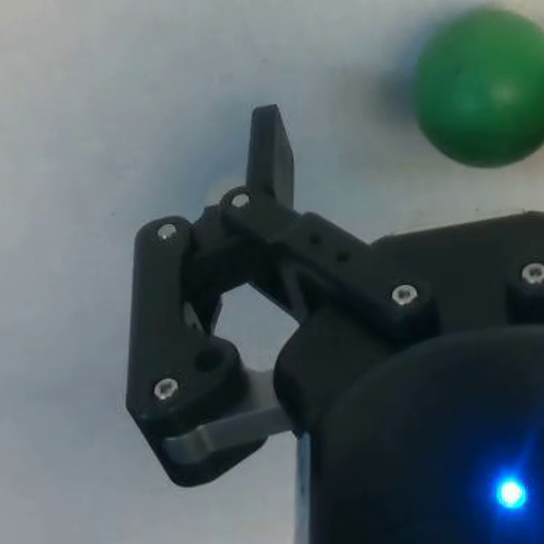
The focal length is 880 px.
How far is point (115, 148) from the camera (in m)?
0.291
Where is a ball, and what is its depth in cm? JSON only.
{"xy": [491, 80], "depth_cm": 22.4}
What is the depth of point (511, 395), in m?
0.111
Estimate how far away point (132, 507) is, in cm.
41.7
